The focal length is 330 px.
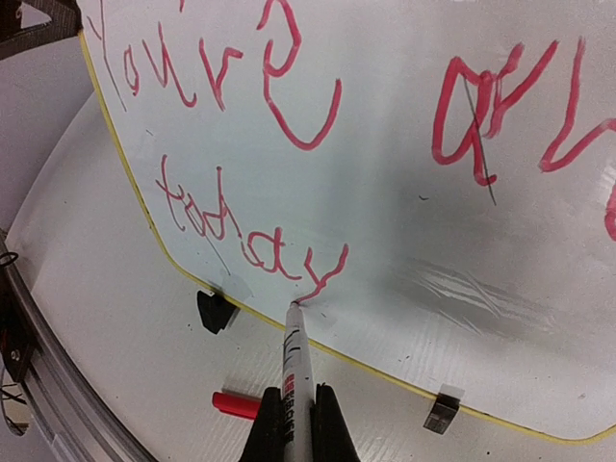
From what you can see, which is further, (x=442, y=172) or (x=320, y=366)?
(x=320, y=366)

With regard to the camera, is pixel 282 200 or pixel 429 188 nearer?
pixel 429 188

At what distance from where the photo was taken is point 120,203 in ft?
1.035

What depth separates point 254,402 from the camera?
19.8 centimetres

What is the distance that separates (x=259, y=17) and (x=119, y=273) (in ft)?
0.915

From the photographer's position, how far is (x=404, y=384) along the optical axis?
0.162 metres

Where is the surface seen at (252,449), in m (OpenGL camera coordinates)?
(-0.011, -0.048, -0.062)

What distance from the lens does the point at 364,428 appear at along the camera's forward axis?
0.578ft

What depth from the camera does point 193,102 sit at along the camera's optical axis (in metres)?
0.108

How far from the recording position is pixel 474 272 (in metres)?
0.090

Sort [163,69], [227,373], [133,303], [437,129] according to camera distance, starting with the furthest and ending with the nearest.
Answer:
[133,303] > [227,373] > [163,69] > [437,129]

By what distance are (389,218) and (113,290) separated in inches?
10.98

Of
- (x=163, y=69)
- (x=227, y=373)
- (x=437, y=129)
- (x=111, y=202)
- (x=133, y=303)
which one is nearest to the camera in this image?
(x=437, y=129)

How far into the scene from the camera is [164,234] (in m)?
0.205

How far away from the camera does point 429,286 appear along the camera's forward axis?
0.104 metres

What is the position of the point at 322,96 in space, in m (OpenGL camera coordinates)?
(0.006, 0.035, -0.080)

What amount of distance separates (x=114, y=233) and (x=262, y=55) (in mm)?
290

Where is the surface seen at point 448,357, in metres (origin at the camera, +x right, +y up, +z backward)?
(0.062, -0.054, -0.125)

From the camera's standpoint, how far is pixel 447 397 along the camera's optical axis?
14.6 cm

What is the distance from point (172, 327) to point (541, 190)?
254mm

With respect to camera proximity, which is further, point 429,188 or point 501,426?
point 501,426

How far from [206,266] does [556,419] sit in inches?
8.45

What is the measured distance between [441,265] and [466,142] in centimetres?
4.2
